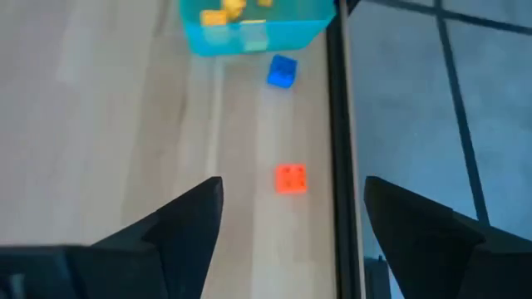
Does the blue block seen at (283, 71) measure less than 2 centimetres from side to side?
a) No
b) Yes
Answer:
a)
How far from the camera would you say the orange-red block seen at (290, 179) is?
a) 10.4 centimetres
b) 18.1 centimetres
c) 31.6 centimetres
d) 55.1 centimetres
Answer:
c)
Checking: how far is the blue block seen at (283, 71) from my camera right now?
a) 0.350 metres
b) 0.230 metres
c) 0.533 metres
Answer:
a)
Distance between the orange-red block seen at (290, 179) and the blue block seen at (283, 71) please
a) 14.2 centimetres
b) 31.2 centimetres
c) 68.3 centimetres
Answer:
a)
